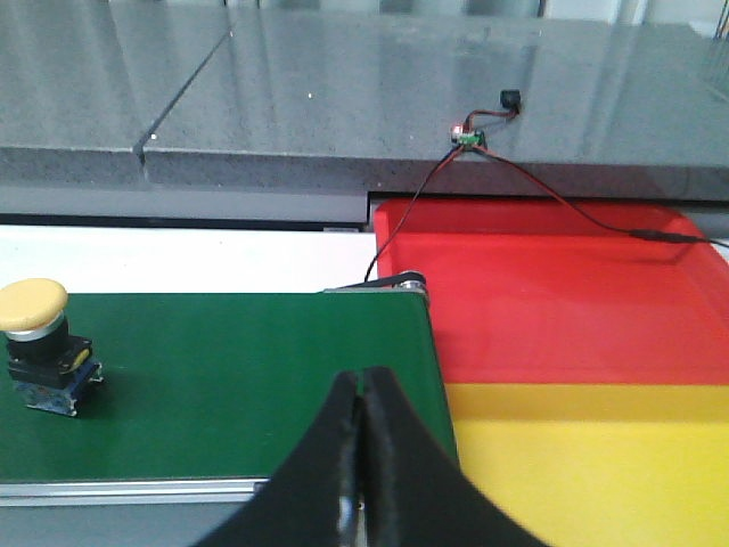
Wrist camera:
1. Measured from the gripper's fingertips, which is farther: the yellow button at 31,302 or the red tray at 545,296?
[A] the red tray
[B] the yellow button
A
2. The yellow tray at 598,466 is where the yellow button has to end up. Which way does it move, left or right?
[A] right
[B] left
A
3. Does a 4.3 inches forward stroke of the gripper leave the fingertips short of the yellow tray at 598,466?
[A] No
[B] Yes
B
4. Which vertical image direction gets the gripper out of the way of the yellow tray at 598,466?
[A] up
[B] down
A
